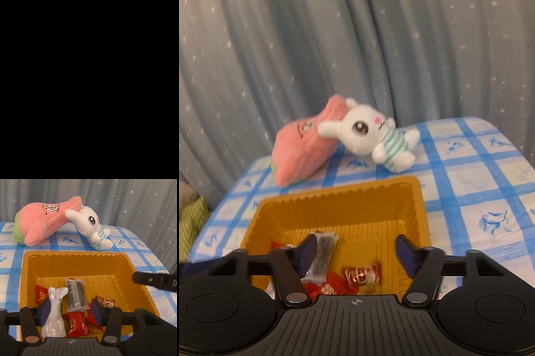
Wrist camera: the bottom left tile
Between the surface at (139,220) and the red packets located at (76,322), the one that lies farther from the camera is the surface at (139,220).
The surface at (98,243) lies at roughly 44cm from the camera.
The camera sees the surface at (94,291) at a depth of 33cm.
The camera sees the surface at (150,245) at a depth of 105cm.
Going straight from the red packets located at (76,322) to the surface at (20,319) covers 17cm.
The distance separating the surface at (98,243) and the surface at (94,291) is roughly 18cm.
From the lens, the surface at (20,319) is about 7cm away.
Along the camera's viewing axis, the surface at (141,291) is 29cm out.
